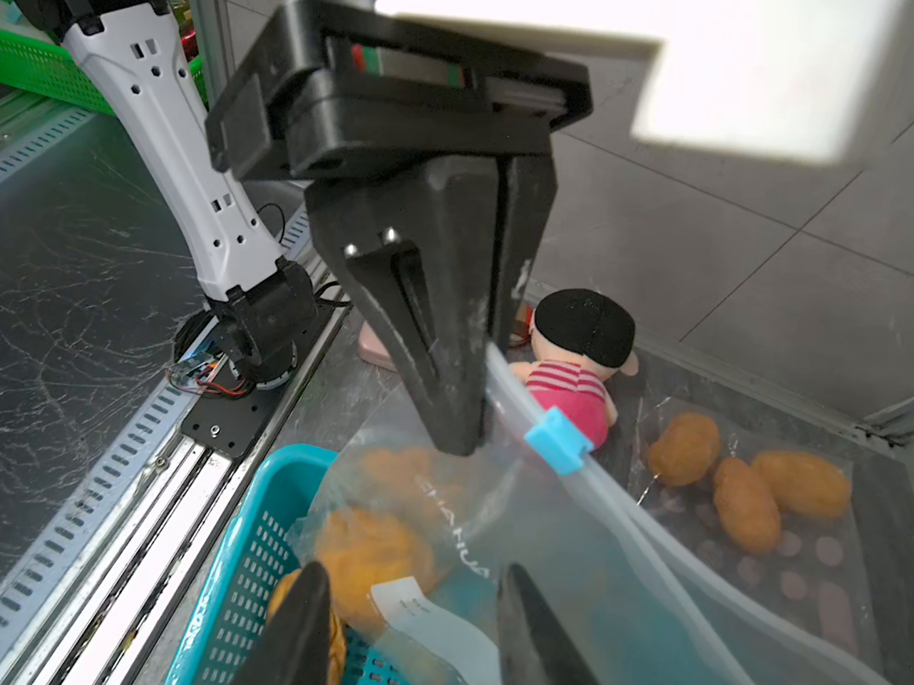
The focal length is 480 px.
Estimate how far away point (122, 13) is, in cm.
31.1
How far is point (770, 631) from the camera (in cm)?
7.5
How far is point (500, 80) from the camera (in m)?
0.127
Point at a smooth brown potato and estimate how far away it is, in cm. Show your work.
Pixel: (685, 451)
Edges: (661, 480), (712, 419)
Size in the image = √((712 − 661)² + (480 − 419)²) = 80 px
True size ≈ 8.4 cm
Depth = focal length × true size ÷ size in the image = 480 × 8.4 ÷ 80 = 50.4 cm
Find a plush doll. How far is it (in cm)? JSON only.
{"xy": [581, 323], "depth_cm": 53.2}
